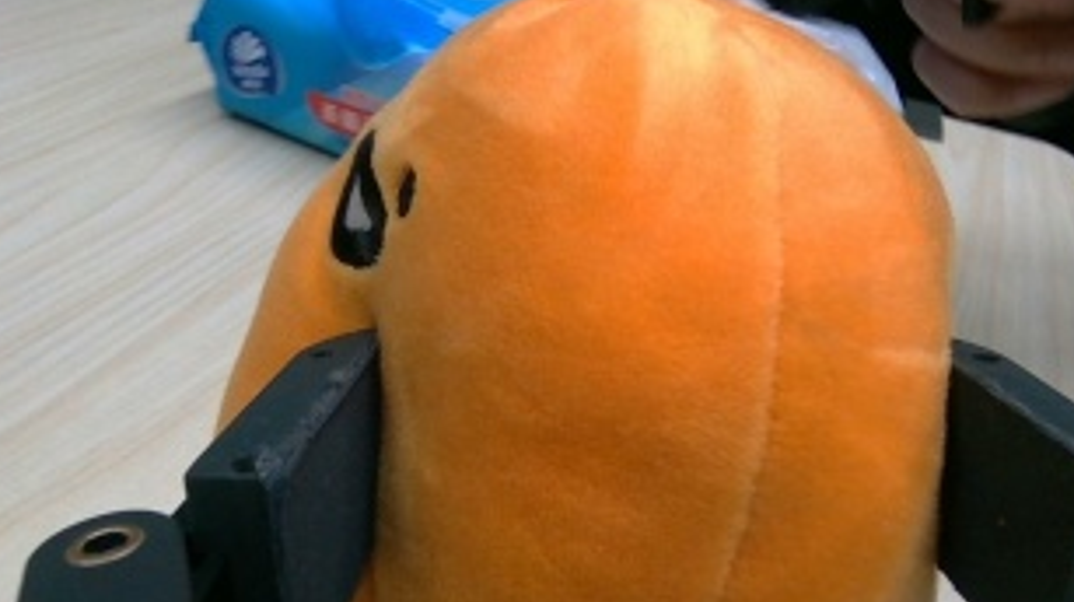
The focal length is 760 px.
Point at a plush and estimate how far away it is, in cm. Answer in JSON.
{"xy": [652, 344], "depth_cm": 6.9}
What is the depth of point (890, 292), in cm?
7.5
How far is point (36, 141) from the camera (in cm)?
29.8
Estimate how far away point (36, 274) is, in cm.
23.6
